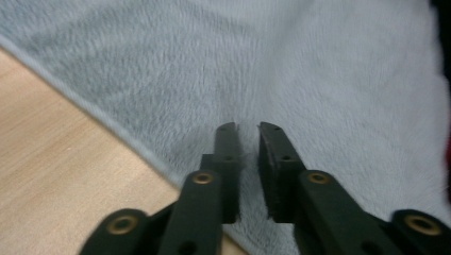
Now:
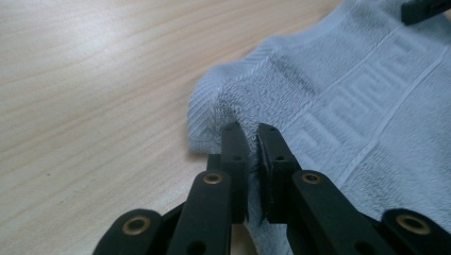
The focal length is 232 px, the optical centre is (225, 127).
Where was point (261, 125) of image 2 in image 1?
moved
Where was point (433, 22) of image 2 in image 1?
out of view
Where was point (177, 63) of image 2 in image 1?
out of view
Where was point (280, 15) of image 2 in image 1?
out of view
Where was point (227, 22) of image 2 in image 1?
out of view
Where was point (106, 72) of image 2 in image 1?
out of view
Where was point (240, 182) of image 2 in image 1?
on the gripper
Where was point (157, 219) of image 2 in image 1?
on the gripper
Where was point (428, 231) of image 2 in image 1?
on the gripper
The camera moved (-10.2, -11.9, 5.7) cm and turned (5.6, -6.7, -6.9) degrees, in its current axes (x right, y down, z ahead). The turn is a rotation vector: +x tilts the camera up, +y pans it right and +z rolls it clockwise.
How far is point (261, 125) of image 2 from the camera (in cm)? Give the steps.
Match in image 1: it moved, so can't triangulate
Depth by eye ≈ 10.7 cm
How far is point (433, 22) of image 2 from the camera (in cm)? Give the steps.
Match in image 1: out of view, so can't triangulate
Depth by eye ≈ 23.6 cm
